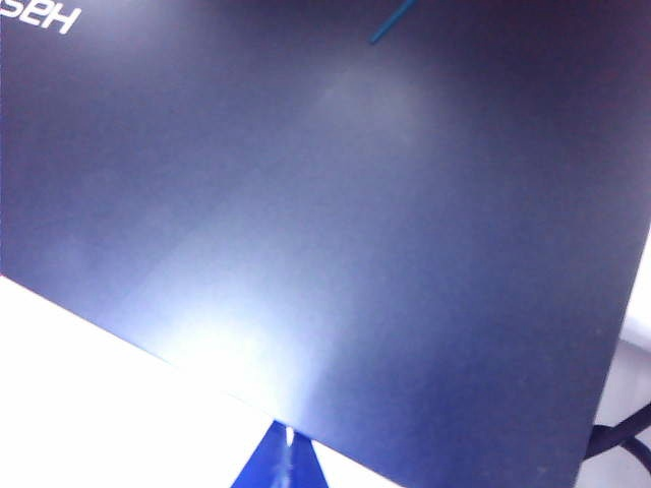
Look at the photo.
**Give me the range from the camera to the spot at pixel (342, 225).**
10.2 cm

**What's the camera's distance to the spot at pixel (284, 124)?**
11.3 cm

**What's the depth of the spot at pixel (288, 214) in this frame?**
10.4 cm

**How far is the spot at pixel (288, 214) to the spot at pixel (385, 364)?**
3.9 cm

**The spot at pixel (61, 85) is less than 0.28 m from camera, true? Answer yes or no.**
yes

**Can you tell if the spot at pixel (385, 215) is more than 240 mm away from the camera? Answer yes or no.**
no

